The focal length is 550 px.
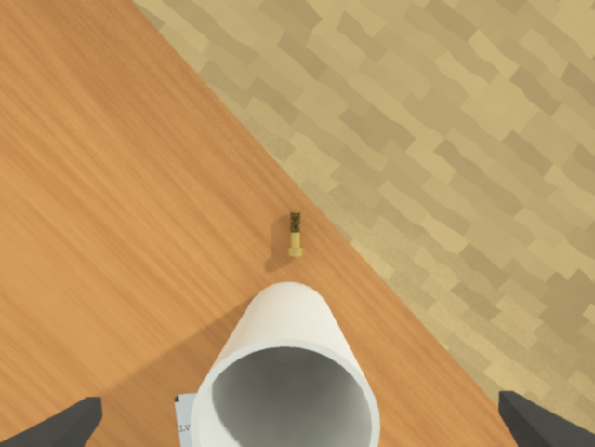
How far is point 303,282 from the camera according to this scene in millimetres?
310

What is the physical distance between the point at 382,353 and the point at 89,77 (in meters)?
0.22

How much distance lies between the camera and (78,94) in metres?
0.29

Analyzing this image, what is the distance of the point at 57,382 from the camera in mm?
320

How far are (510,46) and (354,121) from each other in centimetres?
9.0

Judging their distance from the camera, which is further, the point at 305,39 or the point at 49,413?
the point at 49,413

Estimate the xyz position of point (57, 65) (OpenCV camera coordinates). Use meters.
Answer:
(-0.126, -0.083, 0.289)

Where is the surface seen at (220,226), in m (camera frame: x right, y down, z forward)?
(-0.042, 0.002, 0.304)

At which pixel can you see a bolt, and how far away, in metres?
(295, 236), 0.298 metres

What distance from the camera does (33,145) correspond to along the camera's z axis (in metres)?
0.30

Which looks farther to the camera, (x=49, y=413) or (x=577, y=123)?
(x=49, y=413)

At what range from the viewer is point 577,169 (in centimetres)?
30.0

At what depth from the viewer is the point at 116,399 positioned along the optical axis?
32.2 cm

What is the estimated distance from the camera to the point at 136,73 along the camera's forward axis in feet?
0.95

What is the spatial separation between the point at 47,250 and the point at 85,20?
4.92 inches

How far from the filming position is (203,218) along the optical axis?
304 millimetres

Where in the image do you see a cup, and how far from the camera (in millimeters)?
(285, 380), 297 millimeters

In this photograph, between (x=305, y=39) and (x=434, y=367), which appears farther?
(x=434, y=367)

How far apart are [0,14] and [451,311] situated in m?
0.29
